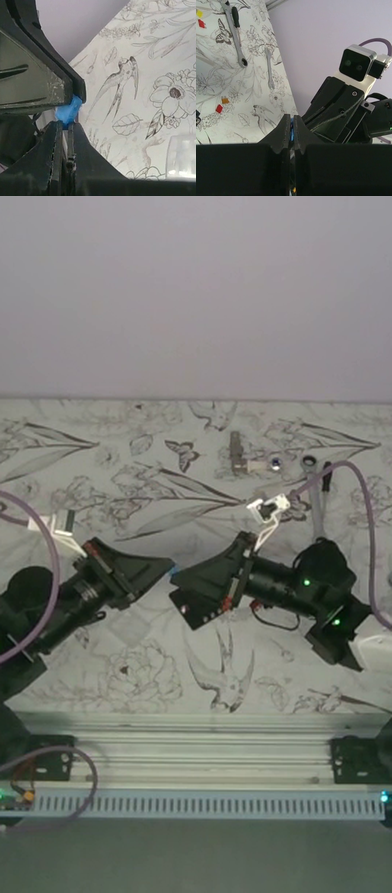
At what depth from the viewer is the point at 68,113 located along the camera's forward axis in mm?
138

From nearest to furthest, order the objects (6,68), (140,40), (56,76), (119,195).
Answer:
(119,195)
(56,76)
(6,68)
(140,40)

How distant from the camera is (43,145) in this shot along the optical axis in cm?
10.4

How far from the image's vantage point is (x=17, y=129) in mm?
461

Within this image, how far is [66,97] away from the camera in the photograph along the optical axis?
13.4 centimetres

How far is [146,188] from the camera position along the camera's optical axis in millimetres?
34

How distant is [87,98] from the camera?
570 mm

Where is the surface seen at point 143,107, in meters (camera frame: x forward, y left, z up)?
(0.450, -0.073, -0.015)

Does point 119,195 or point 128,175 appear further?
point 128,175

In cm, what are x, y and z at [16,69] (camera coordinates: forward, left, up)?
(15.3, 4.8, 1.7)

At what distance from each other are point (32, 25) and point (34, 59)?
0.159ft

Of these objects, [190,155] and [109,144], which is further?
[109,144]

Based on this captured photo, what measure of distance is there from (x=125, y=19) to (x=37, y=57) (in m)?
0.522

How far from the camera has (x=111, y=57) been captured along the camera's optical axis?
589mm

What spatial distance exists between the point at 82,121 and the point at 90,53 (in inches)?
7.80

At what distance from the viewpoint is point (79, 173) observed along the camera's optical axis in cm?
7.8

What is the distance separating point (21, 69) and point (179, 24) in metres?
0.414

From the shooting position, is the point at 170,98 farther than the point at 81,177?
Yes

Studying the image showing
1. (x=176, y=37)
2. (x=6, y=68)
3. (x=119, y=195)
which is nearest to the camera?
(x=119, y=195)

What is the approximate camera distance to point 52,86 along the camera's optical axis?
0.456ft

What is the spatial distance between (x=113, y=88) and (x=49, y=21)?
28.4 centimetres

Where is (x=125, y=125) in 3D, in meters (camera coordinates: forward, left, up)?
(0.454, -0.045, -0.045)

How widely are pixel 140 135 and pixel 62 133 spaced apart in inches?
12.42
